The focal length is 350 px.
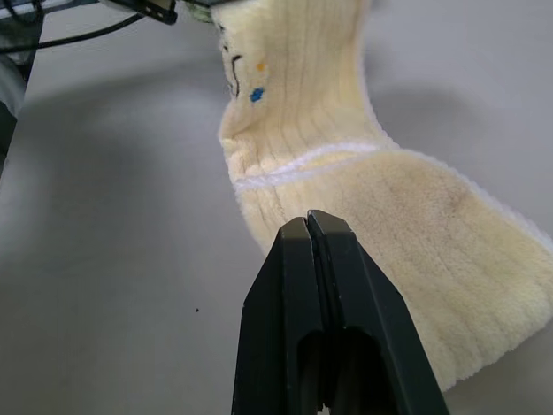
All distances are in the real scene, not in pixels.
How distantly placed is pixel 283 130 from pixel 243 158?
36mm

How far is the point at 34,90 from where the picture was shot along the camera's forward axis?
0.41 meters

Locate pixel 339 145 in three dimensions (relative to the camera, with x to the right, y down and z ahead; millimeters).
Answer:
(42, -41, 232)

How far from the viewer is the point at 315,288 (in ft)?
0.21

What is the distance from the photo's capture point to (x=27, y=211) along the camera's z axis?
270mm

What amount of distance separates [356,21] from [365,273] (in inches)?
8.06

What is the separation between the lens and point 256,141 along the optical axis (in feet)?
0.80

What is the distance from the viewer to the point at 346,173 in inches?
8.22

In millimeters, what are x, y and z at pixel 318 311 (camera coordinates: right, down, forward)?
(7, 18, 61)

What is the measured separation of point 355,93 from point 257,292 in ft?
0.69

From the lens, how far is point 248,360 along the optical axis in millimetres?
57

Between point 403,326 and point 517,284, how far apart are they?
126 mm

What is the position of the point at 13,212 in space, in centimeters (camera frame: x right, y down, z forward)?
(-20.8, 0.4, 27.2)

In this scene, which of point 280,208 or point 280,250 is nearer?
point 280,250

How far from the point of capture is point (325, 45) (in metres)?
0.22

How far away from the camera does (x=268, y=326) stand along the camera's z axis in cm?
6.1

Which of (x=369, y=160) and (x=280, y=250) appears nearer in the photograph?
(x=280, y=250)

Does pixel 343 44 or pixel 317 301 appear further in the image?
pixel 343 44

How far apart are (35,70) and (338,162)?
431 millimetres

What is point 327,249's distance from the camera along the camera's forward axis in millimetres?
72

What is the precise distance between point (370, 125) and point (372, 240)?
0.345 ft
